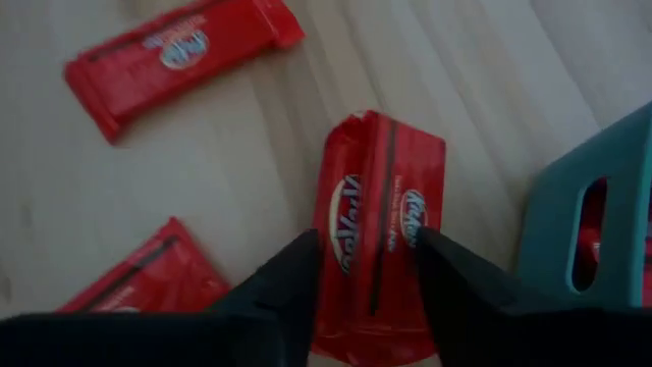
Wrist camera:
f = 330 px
Tell me if the surface at [216, 135] is farther away than the packet @ [372, 219]. (Y/N)
Y

Can you tell me whether the surface at [390, 206] or the surface at [186, 165] is closer to the camera?
the surface at [390, 206]

Roughly how far is the surface at [216, 135] from the packet @ [372, 219] in the actual scene? A rough figure will do.
7 cm

The surface at [253, 283] to the surface at [163, 247], how far? A rough figure will do.
6 cm

Is the surface at [100, 203] out past 20 cm from the camera? (Y/N)
N

